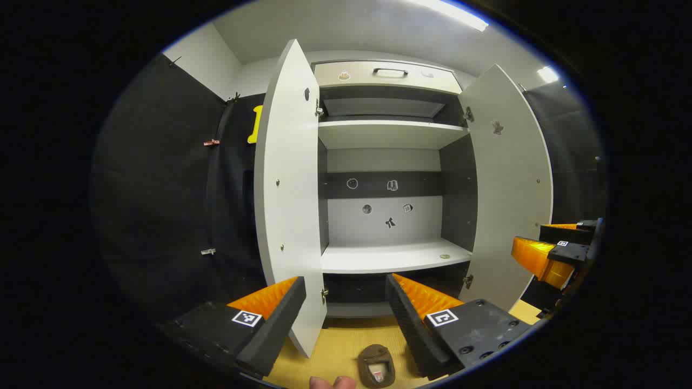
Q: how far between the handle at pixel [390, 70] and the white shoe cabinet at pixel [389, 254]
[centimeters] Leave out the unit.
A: 73.9
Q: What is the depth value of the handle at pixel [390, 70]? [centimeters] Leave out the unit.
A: 45.4
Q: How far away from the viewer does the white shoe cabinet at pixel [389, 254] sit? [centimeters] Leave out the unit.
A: 51.8
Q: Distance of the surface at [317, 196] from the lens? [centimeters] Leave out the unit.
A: 43.3
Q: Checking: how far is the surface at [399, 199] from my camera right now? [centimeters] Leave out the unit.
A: 68.3
